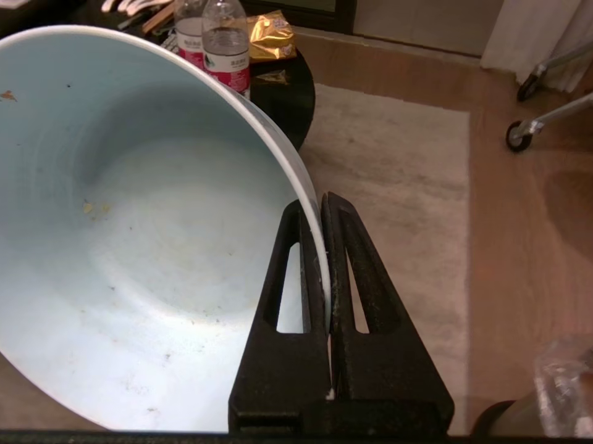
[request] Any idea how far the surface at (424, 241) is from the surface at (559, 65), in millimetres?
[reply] 985 mm.
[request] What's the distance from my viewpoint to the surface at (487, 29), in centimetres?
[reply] 179.4 cm.
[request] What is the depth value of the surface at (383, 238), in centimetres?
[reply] 105.3 cm.
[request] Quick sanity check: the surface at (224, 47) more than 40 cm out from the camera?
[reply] Yes.
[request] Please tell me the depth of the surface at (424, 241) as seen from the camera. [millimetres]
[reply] 1055 mm.
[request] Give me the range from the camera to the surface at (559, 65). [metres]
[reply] 1.486 m.
